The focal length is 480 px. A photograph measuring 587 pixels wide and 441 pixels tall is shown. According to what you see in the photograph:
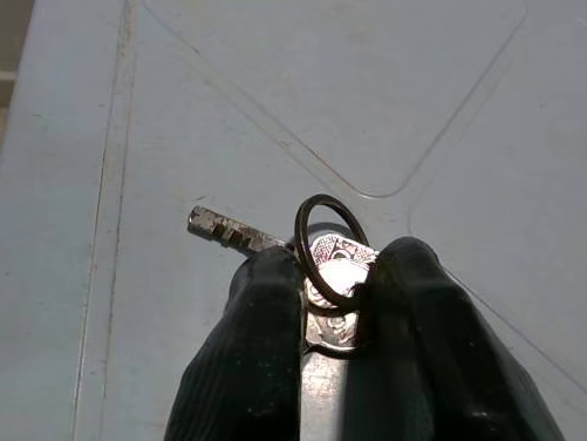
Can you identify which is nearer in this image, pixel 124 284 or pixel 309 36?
pixel 124 284

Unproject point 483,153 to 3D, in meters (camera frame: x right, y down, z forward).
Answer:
(0.055, -0.020, 0.139)

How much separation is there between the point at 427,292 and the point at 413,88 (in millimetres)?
89

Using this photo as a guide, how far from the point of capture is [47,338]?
0.322ft

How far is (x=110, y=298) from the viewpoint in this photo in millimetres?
104

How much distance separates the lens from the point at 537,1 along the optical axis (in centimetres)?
17.8

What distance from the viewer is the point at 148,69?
14.0 centimetres

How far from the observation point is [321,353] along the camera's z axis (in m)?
0.101

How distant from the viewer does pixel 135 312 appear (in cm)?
10.3

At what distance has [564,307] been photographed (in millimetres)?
117

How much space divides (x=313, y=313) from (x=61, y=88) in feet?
0.305

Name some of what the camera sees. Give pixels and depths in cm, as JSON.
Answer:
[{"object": "keys", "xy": [323, 279], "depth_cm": 11.1}]

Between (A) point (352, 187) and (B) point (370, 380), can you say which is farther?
(A) point (352, 187)

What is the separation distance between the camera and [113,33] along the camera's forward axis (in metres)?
0.145

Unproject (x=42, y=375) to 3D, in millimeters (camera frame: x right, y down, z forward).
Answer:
(-50, 31, 94)

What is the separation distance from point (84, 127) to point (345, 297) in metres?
0.081

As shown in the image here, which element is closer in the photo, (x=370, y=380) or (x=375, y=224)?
(x=370, y=380)

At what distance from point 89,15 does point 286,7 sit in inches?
2.43
